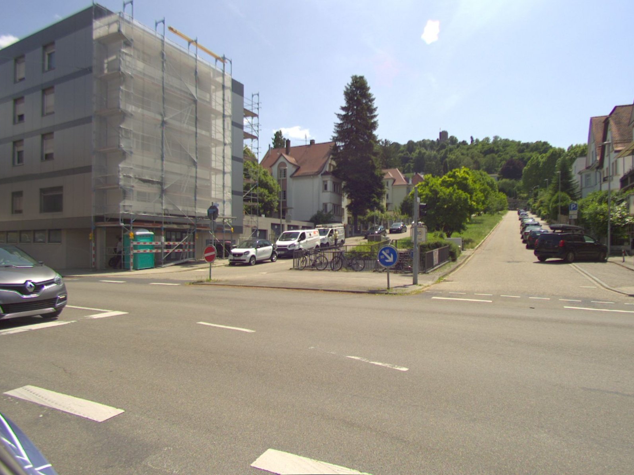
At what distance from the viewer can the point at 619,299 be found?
10355 millimetres

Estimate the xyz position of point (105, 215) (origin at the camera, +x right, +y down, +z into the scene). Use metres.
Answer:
(-11.39, -1.15, 21.50)

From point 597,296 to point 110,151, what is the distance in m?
22.5

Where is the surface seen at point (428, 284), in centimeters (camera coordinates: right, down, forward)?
(411, 168, 1455)

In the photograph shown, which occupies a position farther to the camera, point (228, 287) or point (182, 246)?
point (182, 246)

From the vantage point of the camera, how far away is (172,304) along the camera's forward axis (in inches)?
395

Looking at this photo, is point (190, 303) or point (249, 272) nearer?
point (190, 303)

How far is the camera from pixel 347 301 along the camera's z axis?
9.92 m

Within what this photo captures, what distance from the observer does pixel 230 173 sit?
28726 mm

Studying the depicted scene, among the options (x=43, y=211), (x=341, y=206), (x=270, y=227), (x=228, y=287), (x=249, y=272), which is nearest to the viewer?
(x=228, y=287)

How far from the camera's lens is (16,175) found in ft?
87.5

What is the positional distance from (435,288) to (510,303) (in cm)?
370

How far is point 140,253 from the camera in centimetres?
2237

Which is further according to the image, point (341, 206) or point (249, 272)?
point (341, 206)

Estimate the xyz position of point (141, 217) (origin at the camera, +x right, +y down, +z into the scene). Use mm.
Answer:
(-10264, -1117, 23335)

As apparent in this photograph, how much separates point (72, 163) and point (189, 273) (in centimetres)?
977

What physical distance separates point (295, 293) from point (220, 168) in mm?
18357

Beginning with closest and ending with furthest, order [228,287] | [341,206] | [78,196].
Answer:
[228,287]
[78,196]
[341,206]

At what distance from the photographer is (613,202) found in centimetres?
2651

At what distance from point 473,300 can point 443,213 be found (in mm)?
22951

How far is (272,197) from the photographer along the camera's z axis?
49.3 meters

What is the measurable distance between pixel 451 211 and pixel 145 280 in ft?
80.1

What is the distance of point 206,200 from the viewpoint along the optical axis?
26.7 metres
